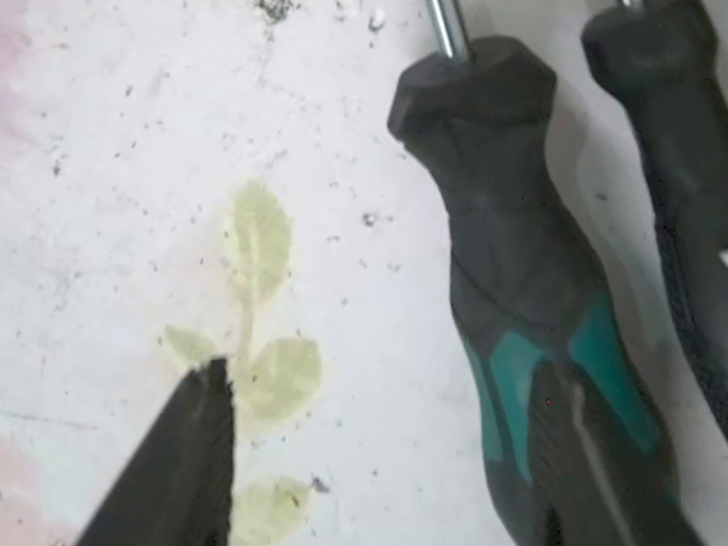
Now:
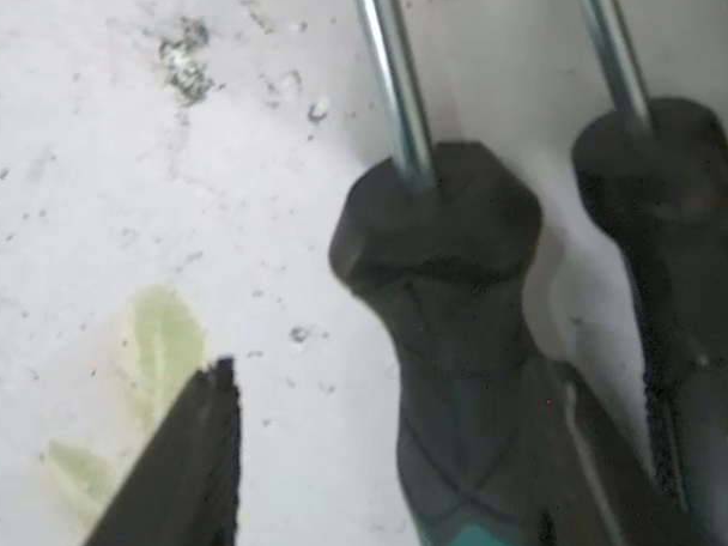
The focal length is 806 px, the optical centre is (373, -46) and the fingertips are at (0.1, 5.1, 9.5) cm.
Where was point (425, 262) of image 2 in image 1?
[459, 103]
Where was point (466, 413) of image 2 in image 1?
[500, 240]
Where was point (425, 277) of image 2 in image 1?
[460, 118]
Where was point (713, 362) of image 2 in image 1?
[701, 190]
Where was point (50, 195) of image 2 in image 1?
[165, 107]
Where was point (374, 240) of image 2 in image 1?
[417, 95]
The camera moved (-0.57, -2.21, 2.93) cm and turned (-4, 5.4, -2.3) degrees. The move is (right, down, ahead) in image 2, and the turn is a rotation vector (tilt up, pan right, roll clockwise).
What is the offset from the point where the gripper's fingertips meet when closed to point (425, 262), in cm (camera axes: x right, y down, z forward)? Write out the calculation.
Same point in image 1: (459, 103)
Lens distortion: small
Without the rotation = (459, 103) rotated by (4, -5.4, 2.3) degrees = (377, 47)
Parallax in y = 47 − 262 = -215 px
Pixels from centre = 47 − (-46) = 93 px
Depth = (focal length × move down − pixels from centre × move ahead) / parallax = (806 × (-2.21) − 93 × 2.93) / (-215) = (-1781.26 − 272.49) / (-215) = -2053.75 / (-215) = 9.6 cm
Right of the camera ≈ 0.6 cm
Down from the camera ≈ 3.4 cm
Offset = (right, down, depth) − fingertips = (0.6, 3.4, 9.6) − (0.1, 5.1, 9.5) = (0.5, -1.7, 0.1) cm
Between the fingers? maybe
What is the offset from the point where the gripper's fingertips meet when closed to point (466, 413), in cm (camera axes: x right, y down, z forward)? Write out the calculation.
Same point in image 1: (500, 240)
Lens distortion: small
Without the rotation = (500, 240) rotated by (4, -5.4, 2.3) degrees = (411, 179)
Parallax in y = 179 − 413 = -234 px
Pixels from centre = 179 − (-46) = 225 px
Depth = (focal length × move down − pixels from centre × move ahead) / parallax = (806 × (-2.21) − 225 × 2.93) / (-234) = (-1781.26 − 659.25) / (-234) = -2440.51 / (-234) = 10.4 cm
Right of the camera ≈ 1.2 cm
Down from the camera ≈ 5.5 cm
Offset = (right, down, depth) − fingertips = (1.2, 5.5, 10.4) − (0.1, 5.1, 9.5) = (1.1, 0.4, 0.9) cm
Between the fingers? maybe
